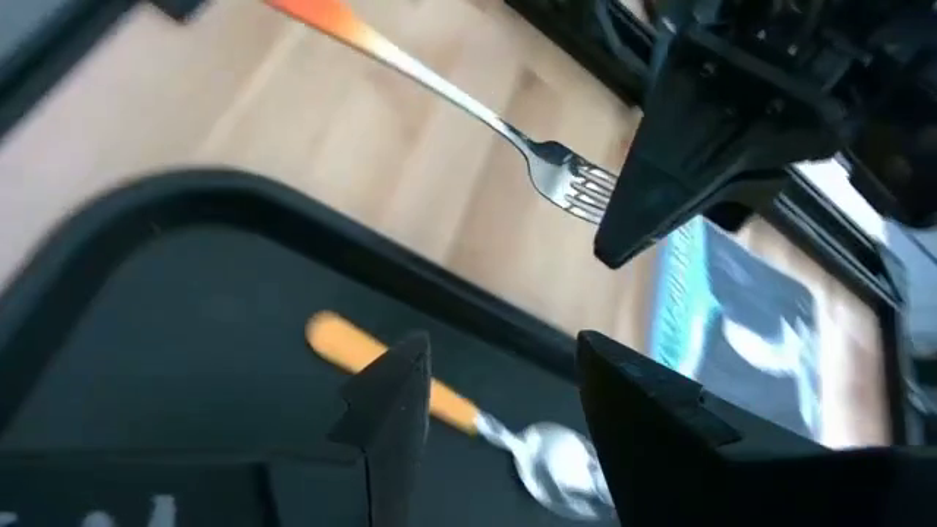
1. in the photo, which way should the gripper shift sideways to get in line with the spoon near (x=456, y=410)?
A. left
B. right
A
2. is the tray near (x=132, y=337) on the left or right of the robot's hand in this shot?
A. left
B. right
A
